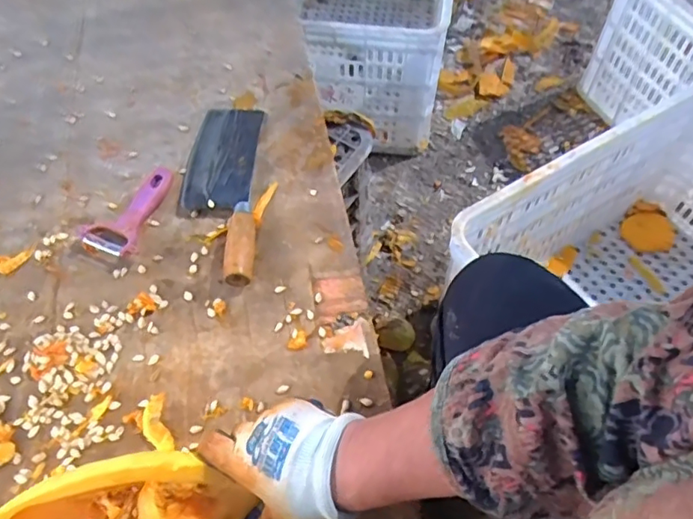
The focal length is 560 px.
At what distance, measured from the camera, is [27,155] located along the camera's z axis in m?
0.706

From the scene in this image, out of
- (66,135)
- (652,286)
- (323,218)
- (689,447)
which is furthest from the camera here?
(652,286)

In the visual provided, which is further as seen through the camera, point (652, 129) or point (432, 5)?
point (432, 5)

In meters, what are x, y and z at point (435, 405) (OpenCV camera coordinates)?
(0.060, 0.098, 0.375)

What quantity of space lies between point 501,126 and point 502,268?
79.4 centimetres

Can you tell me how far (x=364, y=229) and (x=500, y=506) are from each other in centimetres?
63.3

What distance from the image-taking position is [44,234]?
2.118 feet

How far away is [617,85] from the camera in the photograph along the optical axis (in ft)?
3.655

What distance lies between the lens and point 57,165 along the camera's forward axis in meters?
0.696

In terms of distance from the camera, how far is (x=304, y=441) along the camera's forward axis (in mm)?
436

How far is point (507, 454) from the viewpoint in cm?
33.3

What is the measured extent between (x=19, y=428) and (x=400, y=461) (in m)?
0.380

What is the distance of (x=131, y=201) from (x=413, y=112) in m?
0.574

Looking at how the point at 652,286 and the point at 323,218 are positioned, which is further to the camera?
the point at 652,286

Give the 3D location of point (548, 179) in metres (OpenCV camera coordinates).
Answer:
(0.269, -0.106, 0.744)

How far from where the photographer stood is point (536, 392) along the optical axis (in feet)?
1.010

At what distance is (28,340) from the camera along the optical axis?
57.9 centimetres

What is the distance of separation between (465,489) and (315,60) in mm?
766

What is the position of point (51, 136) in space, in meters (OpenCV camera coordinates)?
(-0.381, -0.159, 0.722)

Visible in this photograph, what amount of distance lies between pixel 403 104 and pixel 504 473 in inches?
31.56

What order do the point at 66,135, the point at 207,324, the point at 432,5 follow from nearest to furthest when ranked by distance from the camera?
the point at 207,324 → the point at 66,135 → the point at 432,5

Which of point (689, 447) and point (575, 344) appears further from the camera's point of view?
point (575, 344)

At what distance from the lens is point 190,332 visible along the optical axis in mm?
585
